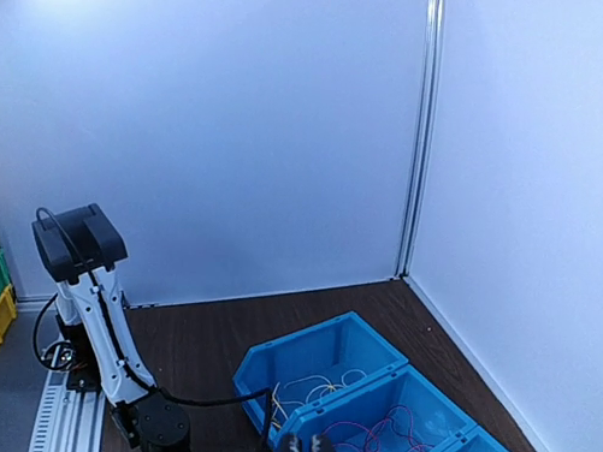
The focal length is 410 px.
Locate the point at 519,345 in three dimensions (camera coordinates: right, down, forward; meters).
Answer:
(0.401, 0.218, 0.656)

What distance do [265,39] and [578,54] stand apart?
1.863 ft

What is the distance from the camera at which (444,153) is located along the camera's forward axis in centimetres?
86.4

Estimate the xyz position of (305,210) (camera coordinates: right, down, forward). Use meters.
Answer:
(0.008, -0.035, 0.940)

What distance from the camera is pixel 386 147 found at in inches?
36.49

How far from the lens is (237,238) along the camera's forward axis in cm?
92.3

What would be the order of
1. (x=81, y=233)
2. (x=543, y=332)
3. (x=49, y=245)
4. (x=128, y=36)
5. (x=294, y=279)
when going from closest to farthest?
(x=49, y=245) < (x=81, y=233) < (x=543, y=332) < (x=128, y=36) < (x=294, y=279)

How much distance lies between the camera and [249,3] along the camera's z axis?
711mm

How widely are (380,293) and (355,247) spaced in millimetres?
137

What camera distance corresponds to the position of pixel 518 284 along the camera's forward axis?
663 millimetres

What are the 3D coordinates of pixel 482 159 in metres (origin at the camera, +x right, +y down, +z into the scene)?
(0.354, -0.132, 0.744)

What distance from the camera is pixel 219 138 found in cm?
81.6

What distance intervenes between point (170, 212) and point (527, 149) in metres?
0.717

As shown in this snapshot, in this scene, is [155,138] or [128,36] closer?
[128,36]

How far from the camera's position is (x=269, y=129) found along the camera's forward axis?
0.836 meters

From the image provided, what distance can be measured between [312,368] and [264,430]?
179mm

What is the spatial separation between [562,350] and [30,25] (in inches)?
43.97

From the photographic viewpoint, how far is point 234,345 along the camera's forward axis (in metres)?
0.784

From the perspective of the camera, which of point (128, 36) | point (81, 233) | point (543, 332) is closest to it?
point (81, 233)

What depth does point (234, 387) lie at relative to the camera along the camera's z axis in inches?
26.92

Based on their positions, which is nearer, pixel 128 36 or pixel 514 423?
pixel 514 423

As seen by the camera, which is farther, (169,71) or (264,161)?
(264,161)

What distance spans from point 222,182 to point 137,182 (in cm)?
18.0
